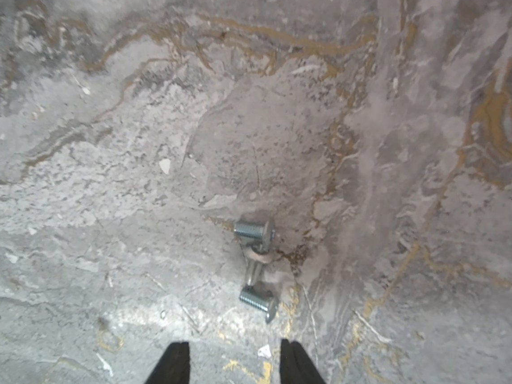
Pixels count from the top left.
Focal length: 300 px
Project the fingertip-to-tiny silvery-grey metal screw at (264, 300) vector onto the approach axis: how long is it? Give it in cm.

3.1

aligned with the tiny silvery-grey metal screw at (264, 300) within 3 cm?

Yes

